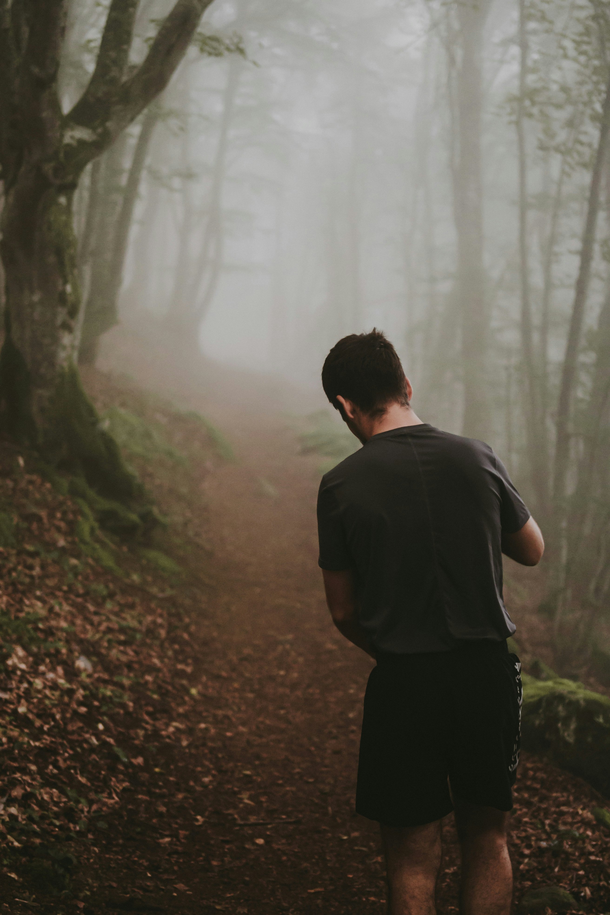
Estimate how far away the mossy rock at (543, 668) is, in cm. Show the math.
Edge pixels: (534, 659), (557, 678)
Real size ≈ 32.2 cm
Size in pixels = √((557 - 534)² + (678 - 659)²) = 30 px
Focal length ≈ 640 px
Distance = focal length · real size / size in pixels = 640 · 32.2 / 30 = 686.9 cm
